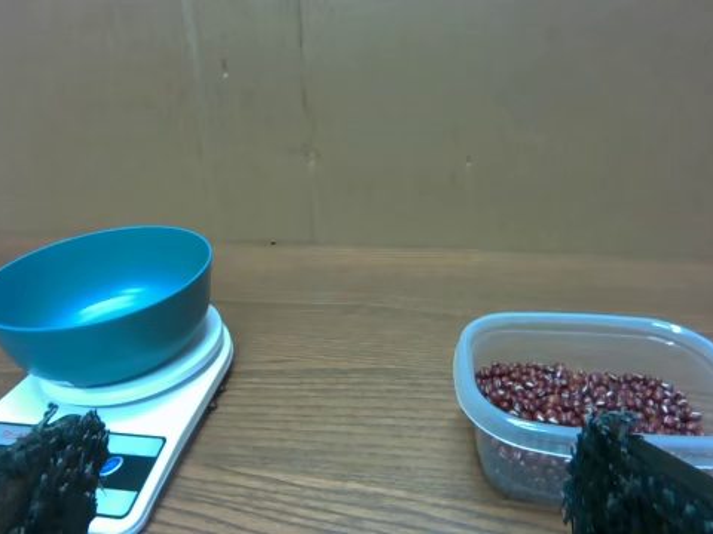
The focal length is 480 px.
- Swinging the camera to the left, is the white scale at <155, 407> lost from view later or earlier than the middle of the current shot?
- later
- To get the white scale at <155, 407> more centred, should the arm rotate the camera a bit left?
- yes
